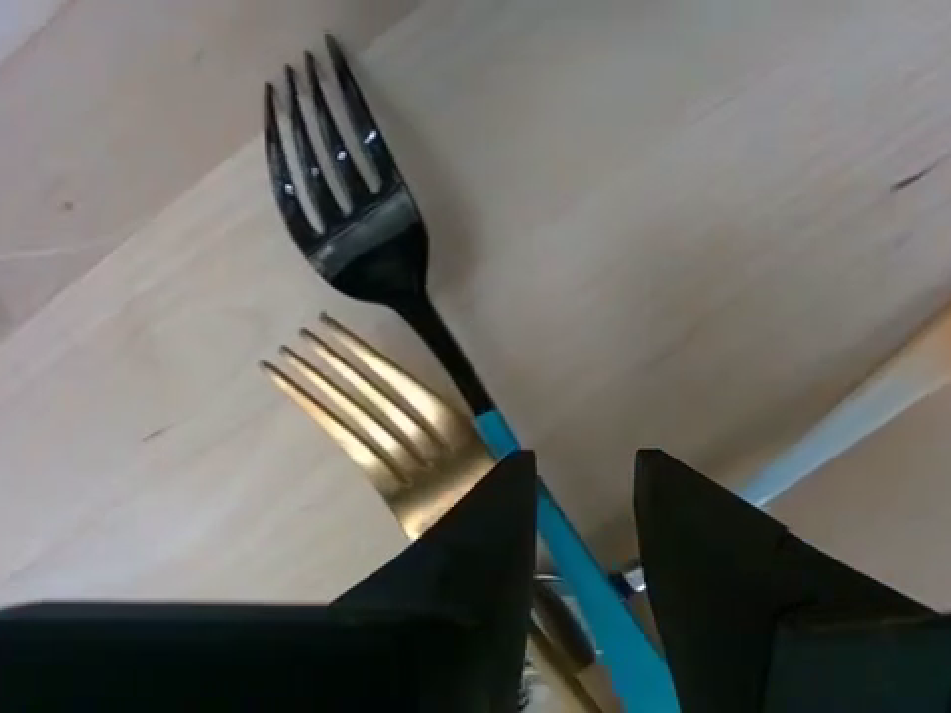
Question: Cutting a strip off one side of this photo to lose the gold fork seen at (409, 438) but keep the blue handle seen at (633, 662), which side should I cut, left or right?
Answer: Left

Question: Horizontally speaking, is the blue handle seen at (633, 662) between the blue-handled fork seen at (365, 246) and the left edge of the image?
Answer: No

